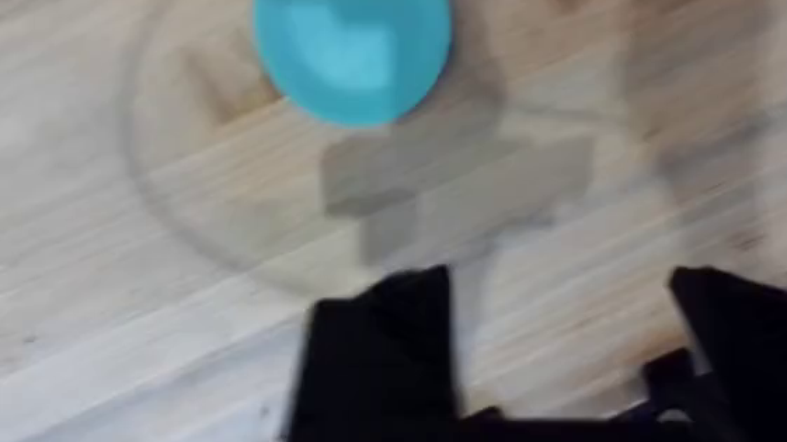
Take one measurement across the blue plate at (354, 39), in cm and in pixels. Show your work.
Physical size ≈ 11.1 cm
Opposite edges: (260, 54), (446, 54)
Size in pixels = 446 - 260 = 186 px
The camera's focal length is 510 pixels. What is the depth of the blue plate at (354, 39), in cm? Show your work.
Depth = focal length · physical size / size in pixels = 510 · 11.1 / 186 = 30.4 cm
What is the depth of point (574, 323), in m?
0.420
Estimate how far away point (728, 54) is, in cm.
36.2
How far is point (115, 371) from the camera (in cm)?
35.8
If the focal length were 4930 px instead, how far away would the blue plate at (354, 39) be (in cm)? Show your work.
Depth = focal length · physical size / size in pixels = 4930 · 11.1 / 186 = 294.2 cm
